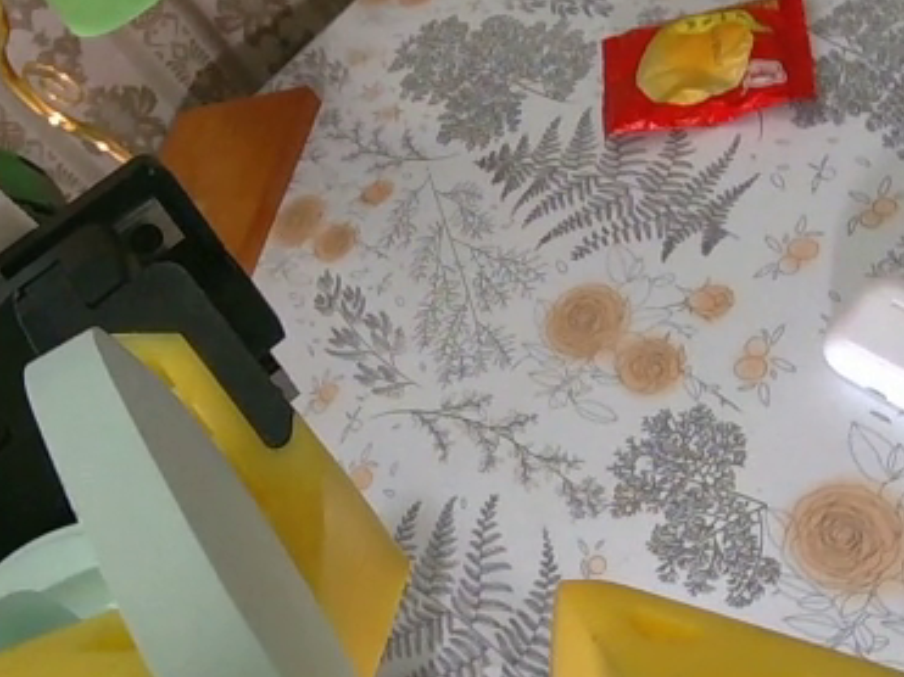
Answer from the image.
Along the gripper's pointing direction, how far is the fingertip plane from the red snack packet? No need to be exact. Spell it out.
Four hundred millimetres.
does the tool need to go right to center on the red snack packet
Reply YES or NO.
YES.
